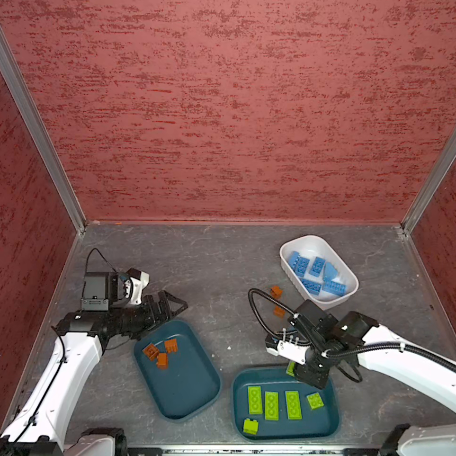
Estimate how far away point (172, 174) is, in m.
1.12
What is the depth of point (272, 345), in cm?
74.6
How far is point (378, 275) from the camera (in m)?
1.10
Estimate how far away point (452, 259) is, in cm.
105.0
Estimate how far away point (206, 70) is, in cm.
86.8
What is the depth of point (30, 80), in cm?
89.9
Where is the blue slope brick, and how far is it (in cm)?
(329, 272), 109.8 cm
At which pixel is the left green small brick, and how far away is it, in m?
(249, 426), 0.783 m
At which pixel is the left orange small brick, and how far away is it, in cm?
(152, 352), 90.4 cm
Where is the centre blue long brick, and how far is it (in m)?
(316, 268), 1.098 m
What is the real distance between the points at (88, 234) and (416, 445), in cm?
112.0
